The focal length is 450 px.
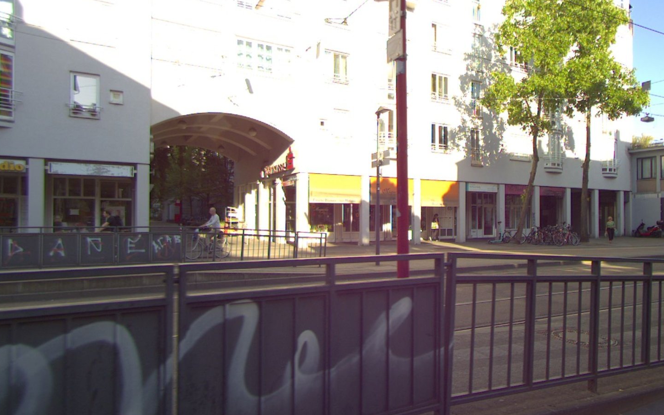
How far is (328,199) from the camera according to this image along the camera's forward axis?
22.2 m

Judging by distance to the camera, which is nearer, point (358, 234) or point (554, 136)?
point (358, 234)

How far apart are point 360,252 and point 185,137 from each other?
15370mm

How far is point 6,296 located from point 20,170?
10513mm

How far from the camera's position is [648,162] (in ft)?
108

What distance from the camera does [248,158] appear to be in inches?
1121

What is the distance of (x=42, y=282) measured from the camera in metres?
8.75

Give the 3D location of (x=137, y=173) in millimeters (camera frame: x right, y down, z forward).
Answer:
(-7565, -1276, 18470)

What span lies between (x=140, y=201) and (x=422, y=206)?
16.7m

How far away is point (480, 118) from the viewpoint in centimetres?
2681

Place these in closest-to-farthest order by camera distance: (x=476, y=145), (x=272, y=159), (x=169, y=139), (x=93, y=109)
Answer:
(x=93, y=109)
(x=272, y=159)
(x=476, y=145)
(x=169, y=139)

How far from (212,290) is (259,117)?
1317 cm

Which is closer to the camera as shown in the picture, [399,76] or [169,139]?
[399,76]

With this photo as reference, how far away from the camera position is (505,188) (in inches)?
1099

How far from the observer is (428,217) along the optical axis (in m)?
28.5

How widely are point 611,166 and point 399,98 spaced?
1441 inches

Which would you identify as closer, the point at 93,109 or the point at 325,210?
the point at 93,109

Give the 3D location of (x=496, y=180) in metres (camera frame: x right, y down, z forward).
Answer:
(10.24, -1.62, 27.37)

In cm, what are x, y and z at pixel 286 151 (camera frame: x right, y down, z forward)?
(-221, -264, 2269)

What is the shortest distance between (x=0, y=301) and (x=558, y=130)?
31.0 meters

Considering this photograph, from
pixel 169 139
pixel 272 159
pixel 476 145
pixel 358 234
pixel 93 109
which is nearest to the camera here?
pixel 93 109

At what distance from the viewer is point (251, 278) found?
1022cm

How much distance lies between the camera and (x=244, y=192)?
96.1ft
